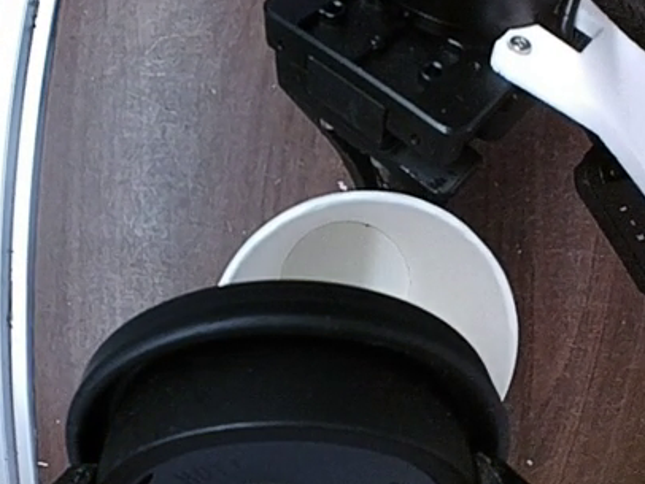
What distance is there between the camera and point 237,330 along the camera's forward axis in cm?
7.9

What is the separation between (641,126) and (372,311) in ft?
0.289

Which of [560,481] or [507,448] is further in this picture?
[560,481]

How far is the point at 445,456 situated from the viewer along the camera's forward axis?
0.260ft

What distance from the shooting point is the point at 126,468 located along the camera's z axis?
77 millimetres

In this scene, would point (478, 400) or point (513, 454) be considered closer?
point (478, 400)

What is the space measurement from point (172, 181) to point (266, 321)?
18.6 centimetres

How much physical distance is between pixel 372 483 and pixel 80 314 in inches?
8.52

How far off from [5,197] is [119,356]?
21.7 cm

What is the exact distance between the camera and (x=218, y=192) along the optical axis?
250 mm

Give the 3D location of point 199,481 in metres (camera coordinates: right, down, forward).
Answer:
(-0.019, 0.039, 0.080)

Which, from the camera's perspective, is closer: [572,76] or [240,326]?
[240,326]

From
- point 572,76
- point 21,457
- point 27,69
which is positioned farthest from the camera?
point 21,457

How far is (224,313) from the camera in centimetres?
8.0

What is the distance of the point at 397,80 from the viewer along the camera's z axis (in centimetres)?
12.3

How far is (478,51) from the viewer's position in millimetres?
127

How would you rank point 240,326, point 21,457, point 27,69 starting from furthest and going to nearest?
point 21,457, point 27,69, point 240,326

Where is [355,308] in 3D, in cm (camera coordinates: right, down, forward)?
(0.5, 1.0, 8.2)

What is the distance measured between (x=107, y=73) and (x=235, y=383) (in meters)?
0.217

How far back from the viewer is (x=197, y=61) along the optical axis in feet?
0.798

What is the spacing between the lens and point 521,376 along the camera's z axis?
0.261m

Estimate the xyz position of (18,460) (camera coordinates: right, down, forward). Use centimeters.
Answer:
(-17.4, 13.2, 26.3)

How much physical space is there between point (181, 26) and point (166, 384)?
21.0cm
